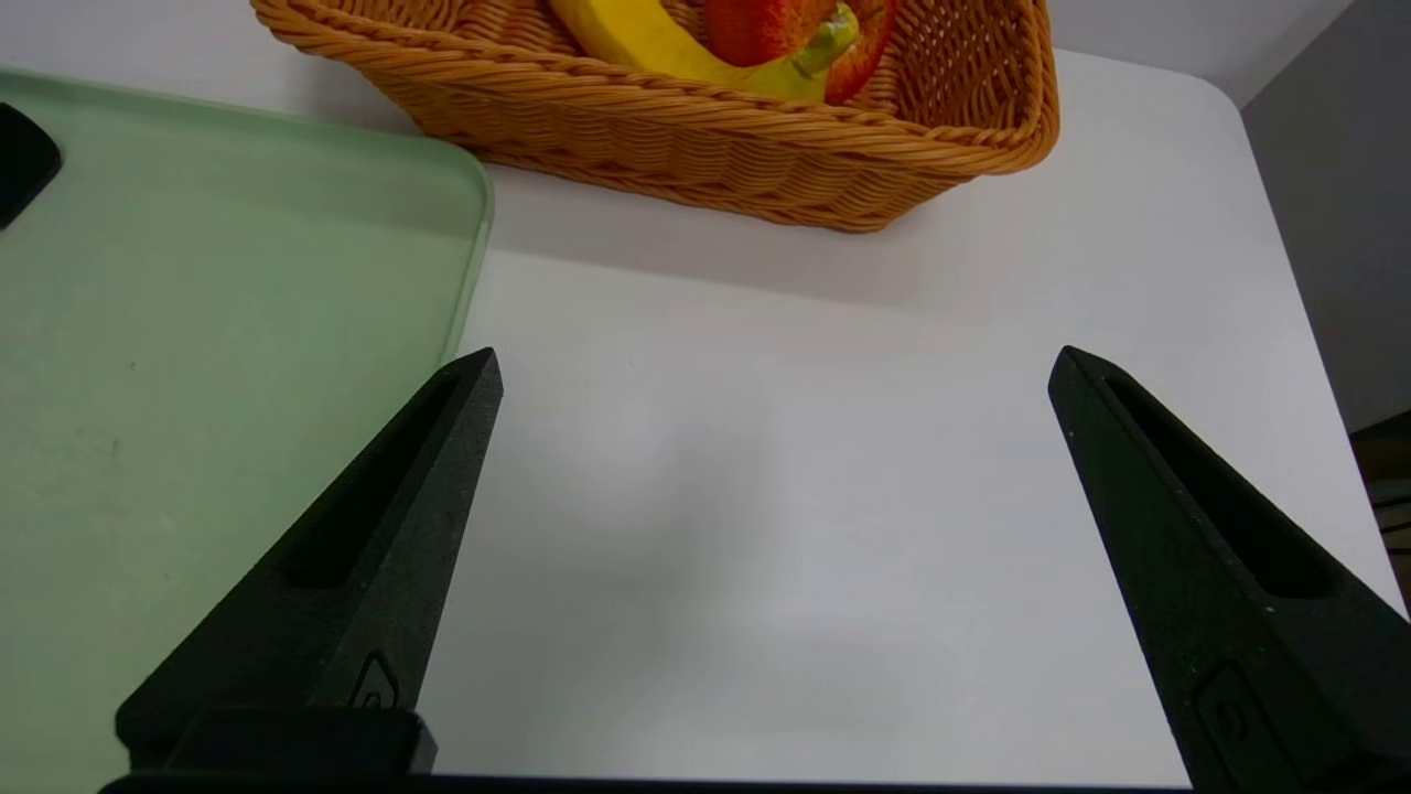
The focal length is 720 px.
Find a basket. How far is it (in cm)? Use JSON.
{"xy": [477, 62], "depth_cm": 24.0}
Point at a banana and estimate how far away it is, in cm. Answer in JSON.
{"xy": [629, 34], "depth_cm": 31.7}
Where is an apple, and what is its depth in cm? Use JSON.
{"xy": [762, 36], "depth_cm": 29.2}
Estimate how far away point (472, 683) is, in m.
0.236
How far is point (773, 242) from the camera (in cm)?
33.6
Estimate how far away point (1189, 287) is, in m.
0.363
